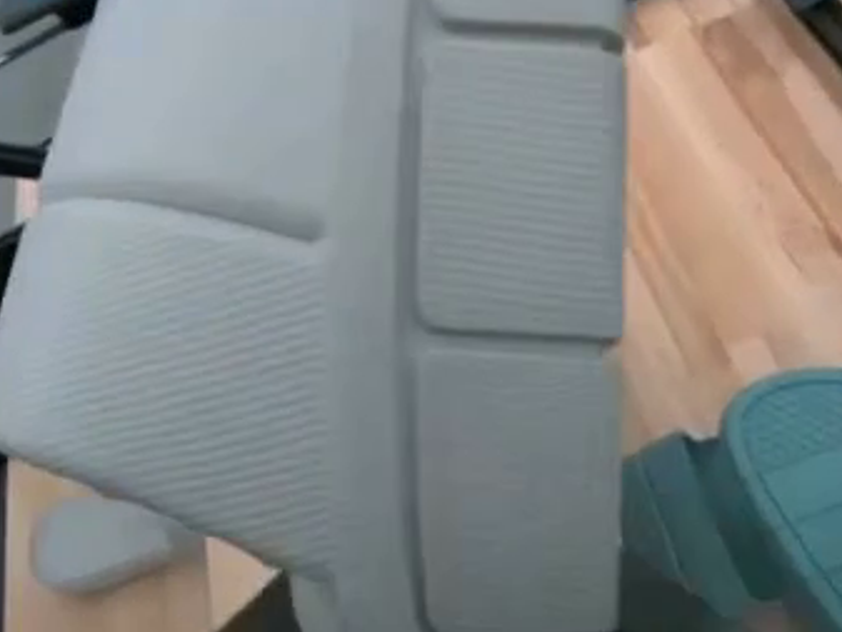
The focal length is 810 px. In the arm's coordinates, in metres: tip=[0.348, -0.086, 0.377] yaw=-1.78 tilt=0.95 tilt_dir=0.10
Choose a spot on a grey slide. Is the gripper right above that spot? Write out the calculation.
Grey slide: pixel (308, 333)
Where the gripper would land: (453, 529)
Gap right in the picture ≈ 0.000 m
Gap up in the picture ≈ 0.004 m
Picture right, in the arm's axes = (cos(yaw), sin(yaw)) = (cos(-1.78), sin(-1.78)) = (-0.208, -0.978)
Picture up, in the arm's axes = (-sin(yaw), cos(yaw)) = (0.978, -0.208)
Move = gap right * picture right + gap up * picture up = 0.000 * (-0.208, -0.978) + 0.004 * (0.978, -0.208) = (0.004, -0.001) m
Goal = tip + move = (0.348, -0.086) + (0.004, -0.001) = (0.352, -0.087) m
Length of the move = sqrt(0.004^2 + (-0.001)^2) = 0.004 m
Lined up (within 0.02 m)? 0.004 < 0.02, so yes
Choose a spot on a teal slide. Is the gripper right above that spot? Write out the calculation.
Teal slide: pixel (840, 510)
Where the gripper would land: (453, 529)
Gap right in the picture ≈ 0.088 m
Gap up in the picture ≈ 0.097 m
Picture right, in the arm's axes = (cos(yaw), sin(yaw)) = (cos(-1.78), sin(-1.78)) = (-0.208, -0.978)
Picture up, in the arm's axes = (-sin(yaw), cos(yaw)) = (0.978, -0.208)
Move = gap right * picture right + gap up * picture up = 0.088 * (-0.208, -0.978) + 0.097 * (0.978, -0.208) = (0.077, -0.106) m
Goal = tip + move = (0.348, -0.086) + (0.077, -0.106) = (0.425, -0.192) m
Length of the move = sqrt(0.077^2 + (-0.106)^2) = 0.131 m
Lined up (within 0.02 m)? 0.131 >= 0.02, so no
